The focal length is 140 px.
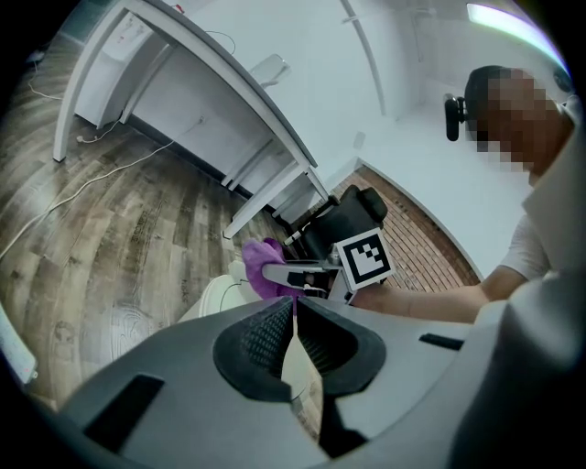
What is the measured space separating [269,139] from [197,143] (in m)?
0.658

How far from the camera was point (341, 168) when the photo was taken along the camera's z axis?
5.434ft

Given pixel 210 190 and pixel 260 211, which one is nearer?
pixel 210 190

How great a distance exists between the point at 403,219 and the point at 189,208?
185.0 cm

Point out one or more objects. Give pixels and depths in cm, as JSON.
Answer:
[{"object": "bin", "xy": [217, 296], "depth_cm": 20.0}, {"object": "black office chair", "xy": [341, 218], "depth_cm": 119.5}, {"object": "cloth", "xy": [259, 267], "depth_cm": 22.6}]

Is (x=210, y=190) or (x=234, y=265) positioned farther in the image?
(x=210, y=190)

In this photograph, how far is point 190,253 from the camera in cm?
59.5

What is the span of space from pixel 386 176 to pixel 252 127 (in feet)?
4.811

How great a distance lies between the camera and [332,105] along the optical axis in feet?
3.592

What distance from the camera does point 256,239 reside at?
3.971ft

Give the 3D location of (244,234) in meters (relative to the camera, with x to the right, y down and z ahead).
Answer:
(-0.393, 0.047, 1.085)

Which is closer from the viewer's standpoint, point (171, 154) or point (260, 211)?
point (171, 154)

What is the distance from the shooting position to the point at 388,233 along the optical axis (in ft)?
4.123

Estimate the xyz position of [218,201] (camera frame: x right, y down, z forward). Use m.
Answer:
(-0.623, -0.229, 1.072)

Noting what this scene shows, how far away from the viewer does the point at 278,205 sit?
6.097 ft

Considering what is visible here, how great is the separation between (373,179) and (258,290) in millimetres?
1817

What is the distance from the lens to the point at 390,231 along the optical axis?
4.097ft

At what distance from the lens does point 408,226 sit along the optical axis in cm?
115.3
